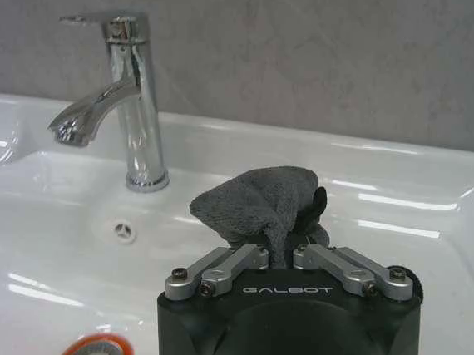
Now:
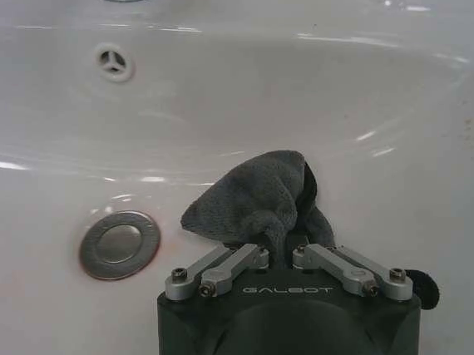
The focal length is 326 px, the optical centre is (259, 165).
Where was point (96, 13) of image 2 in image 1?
[122, 198]
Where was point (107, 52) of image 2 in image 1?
[121, 225]
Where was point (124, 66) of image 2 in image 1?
[130, 233]
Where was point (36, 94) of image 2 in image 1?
[67, 243]
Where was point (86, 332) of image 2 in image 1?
out of view
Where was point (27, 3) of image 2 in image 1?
[82, 189]
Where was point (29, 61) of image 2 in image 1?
[71, 223]
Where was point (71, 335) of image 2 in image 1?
out of view
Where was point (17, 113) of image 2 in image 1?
[51, 254]
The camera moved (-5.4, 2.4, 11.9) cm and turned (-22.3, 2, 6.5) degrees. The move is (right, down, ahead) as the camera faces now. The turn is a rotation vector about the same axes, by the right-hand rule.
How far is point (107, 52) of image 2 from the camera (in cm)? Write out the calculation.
In image 1: (121, 225)
Lens distortion: small
Without the rotation = (121, 225) rotated by (22.3, -2, -6.5) degrees = (108, 113)
Shift in y = 113 − 52 = 61 px
Pixels from centre = 113 − 165 = -52 px
Depth = (focal length × move down − pixels from centre × move ahead) / shift = (326 × 2.4 − (-52) × 11.9) / 61 = (782.4 − (-618.8)) / 61 = 1401.2 / 61 = 23.0 cm
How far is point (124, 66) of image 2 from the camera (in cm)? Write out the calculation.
In image 1: (130, 233)
Lens distortion: small
Without the rotation = (130, 233) rotated by (22.3, -2, -6.5) degrees = (120, 120)
Shift in y = 120 − 66 = 54 px
Pixels from centre = 120 − 165 = -45 px
Depth = (focal length × move down − pixels from centre × move ahead) / shift = (326 × 2.4 − (-45) × 11.9) / 54 = (782.4 − (-535.5)) / 54 = 1317.9 / 54 = 24.4 cm
